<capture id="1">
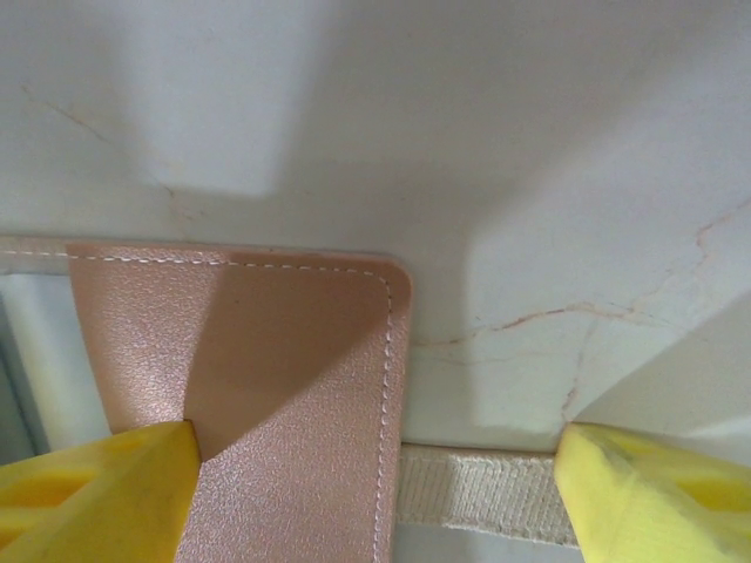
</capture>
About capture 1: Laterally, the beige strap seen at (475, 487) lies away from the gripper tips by 20 mm right.
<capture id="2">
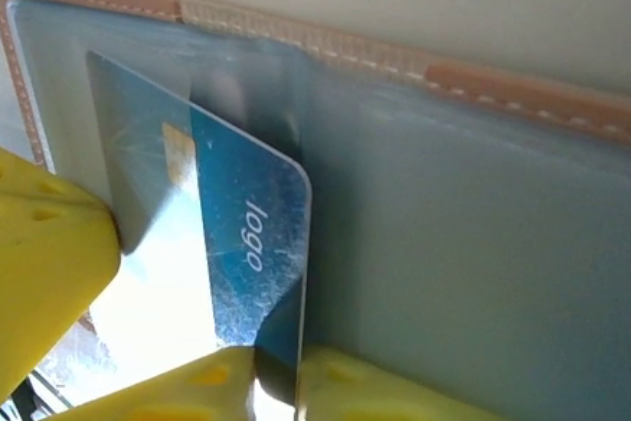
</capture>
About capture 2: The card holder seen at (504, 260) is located 44 mm from the end effector's fingertips.
